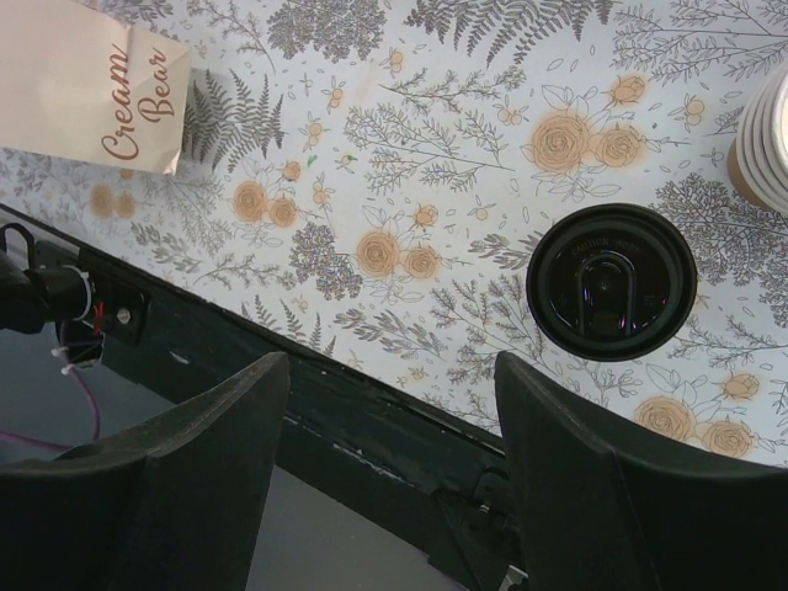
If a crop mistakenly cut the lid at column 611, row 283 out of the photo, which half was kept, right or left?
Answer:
left
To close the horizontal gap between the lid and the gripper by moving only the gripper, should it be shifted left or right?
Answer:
right
